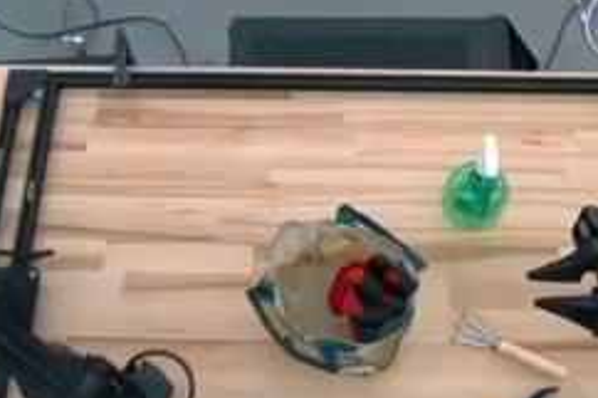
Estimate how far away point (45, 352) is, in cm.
70.6
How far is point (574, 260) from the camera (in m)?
0.861
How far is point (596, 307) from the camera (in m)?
0.823
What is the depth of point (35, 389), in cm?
70.0
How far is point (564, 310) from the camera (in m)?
0.842
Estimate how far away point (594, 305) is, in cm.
82.6
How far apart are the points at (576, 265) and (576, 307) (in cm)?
5.6
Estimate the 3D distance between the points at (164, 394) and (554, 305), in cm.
44.0
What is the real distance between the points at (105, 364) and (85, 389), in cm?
3.4
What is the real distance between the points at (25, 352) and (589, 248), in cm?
58.1
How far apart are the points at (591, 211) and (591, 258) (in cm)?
5.4
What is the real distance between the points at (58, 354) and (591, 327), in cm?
55.0
